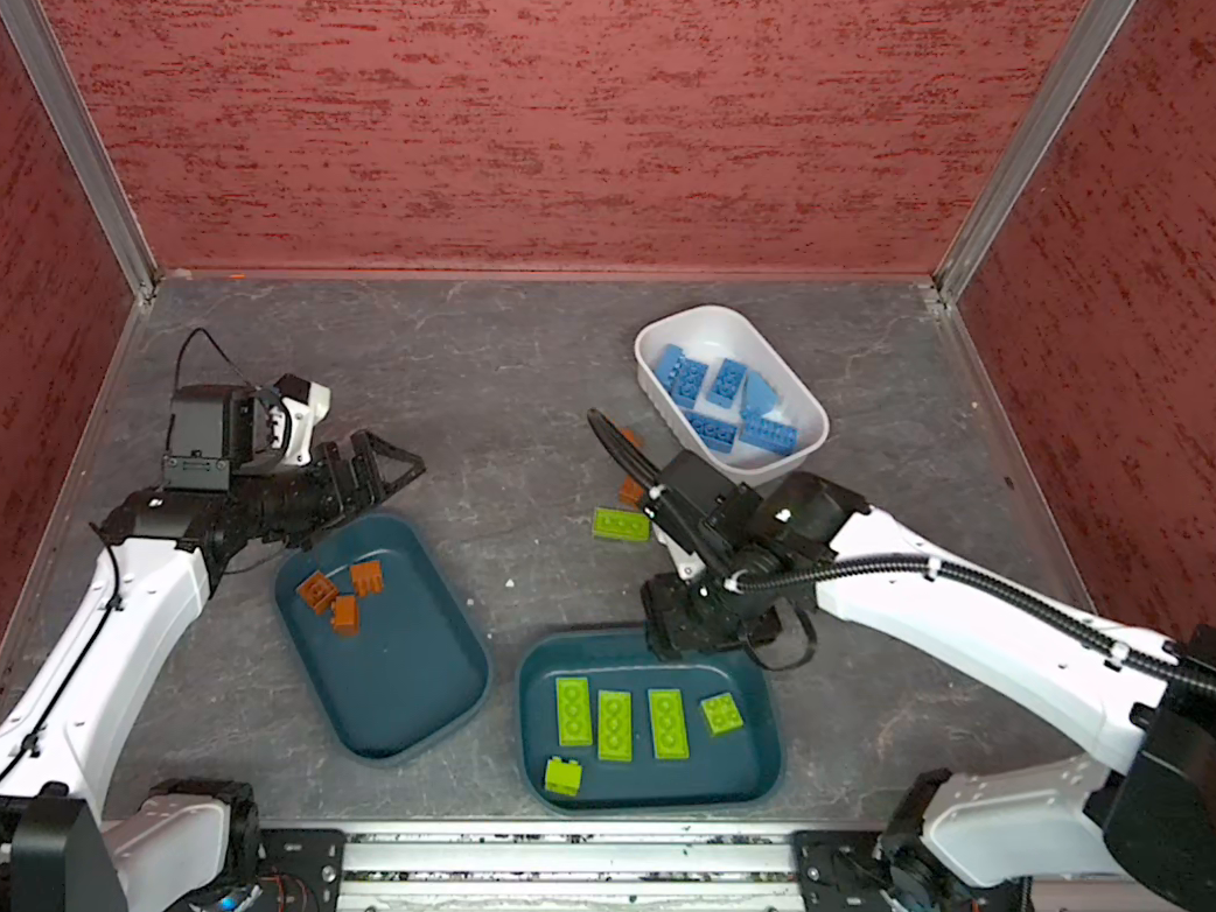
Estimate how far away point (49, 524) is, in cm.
103.1
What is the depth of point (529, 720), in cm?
83.2
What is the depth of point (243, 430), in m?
0.668
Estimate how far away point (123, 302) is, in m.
1.260
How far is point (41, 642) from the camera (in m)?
0.893
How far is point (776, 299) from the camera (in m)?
1.242
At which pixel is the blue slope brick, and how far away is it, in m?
(757, 395), 1.109 m
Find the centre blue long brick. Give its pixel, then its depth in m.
(724, 387), 1.099 m
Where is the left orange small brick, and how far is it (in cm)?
(321, 594), 90.4 cm
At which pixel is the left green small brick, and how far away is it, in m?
(560, 776), 0.783 m
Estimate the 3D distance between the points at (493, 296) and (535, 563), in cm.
42.8
